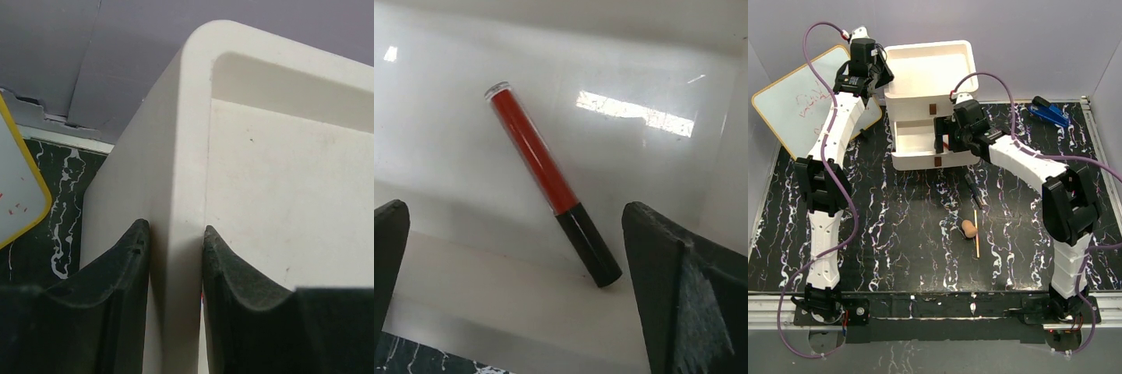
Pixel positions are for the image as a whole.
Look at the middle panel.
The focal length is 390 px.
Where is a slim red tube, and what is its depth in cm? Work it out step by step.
Pixel: (549, 179)
Endpoints: (494, 85), (611, 283)
Size in the image = √((611 - 494)² + (283 - 85)²) = 230 px
True size ≈ 10.8 cm
Depth = focal length · true size / size in the image = 390 · 10.8 / 230 = 18.3 cm
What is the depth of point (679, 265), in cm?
9.4
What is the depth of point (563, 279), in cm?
18.4
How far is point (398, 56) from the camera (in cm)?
19.8
